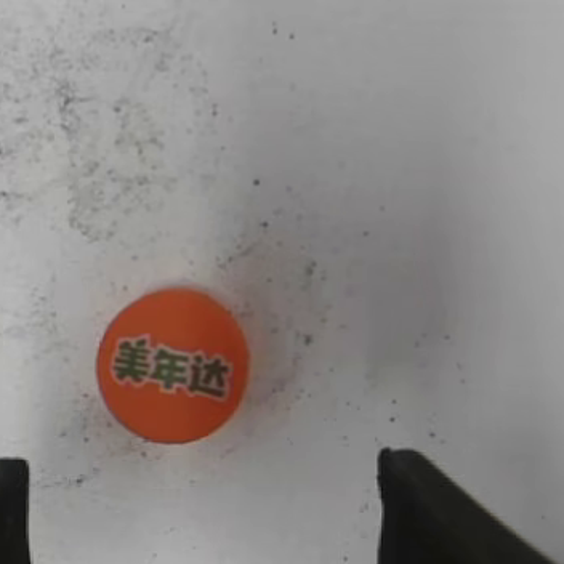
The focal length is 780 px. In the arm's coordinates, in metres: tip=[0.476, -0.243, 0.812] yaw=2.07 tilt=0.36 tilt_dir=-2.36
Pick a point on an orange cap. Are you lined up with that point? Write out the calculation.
Orange cap: pixel (172, 364)
Spot straight below the gripper: (220, 467)
Gap right in the picture ≈ -0.007 m
Gap up in the picture ≈ 0.022 m
Picture right, in the arm's axes = (cos(yaw), sin(yaw)) = (cos(2.07), sin(2.07)) = (-0.479, 0.878)
Picture up, in the arm's axes = (-sin(yaw), cos(yaw)) = (-0.878, -0.479)
Move = gap right × picture right + gap up × picture up = -0.007 × (-0.479, 0.878) + 0.022 × (-0.878, -0.479) = (-0.016, -0.017) m
New position = tip + move = (0.476, -0.243) + (-0.016, -0.017) = (0.460, -0.260) m
Length of the move = √((-0.016)² + (-0.017)²) = 0.023 m
Lined up (within 0.02 m)? 0.023 ≥ 0.02, so no
